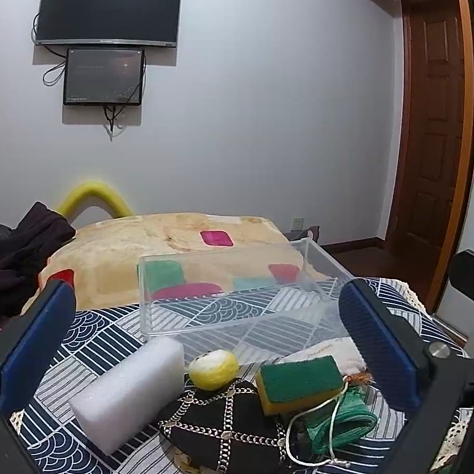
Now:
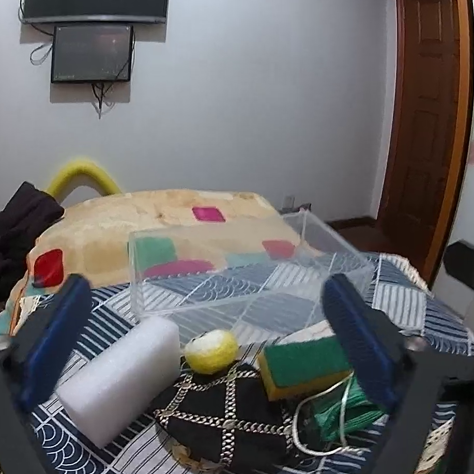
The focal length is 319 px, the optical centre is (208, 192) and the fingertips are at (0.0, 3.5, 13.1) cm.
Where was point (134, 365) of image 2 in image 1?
[141, 380]
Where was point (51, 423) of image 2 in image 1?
[61, 432]
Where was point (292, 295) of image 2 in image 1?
[292, 318]
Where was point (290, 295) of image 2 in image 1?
[290, 319]
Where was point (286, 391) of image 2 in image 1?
[280, 406]
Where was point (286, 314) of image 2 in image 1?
[286, 336]
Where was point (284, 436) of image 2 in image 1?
[278, 448]
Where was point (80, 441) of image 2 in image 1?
[89, 448]
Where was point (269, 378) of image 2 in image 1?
[265, 395]
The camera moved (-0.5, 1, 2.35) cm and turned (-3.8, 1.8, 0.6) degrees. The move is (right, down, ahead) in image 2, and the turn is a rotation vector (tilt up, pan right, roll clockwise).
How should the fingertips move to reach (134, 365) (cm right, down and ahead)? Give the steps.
Same point in image 1: (141, 380)
Lens distortion: too large to triangulate
Depth ≈ 20.6 cm
Right of the camera ≈ -5.5 cm
Down from the camera ≈ 12.8 cm
Offset = (right, down, depth) - fingertips = (-5.5, 12.8, 20.6) - (0.0, 3.5, 13.1) = (-5.5, 9.3, 7.5) cm
Would closing now pinch that exact spot? no
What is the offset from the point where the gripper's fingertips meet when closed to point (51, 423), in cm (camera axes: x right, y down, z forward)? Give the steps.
Same point in image 1: (61, 432)
Lens distortion: too large to triangulate
Depth ≈ 20.3 cm
Right of the camera ≈ -14.1 cm
Down from the camera ≈ 20.8 cm
Offset = (right, down, depth) - fingertips = (-14.1, 20.8, 20.3) - (0.0, 3.5, 13.1) = (-14.1, 17.3, 7.2) cm
Would closing now pinch that exact spot? no
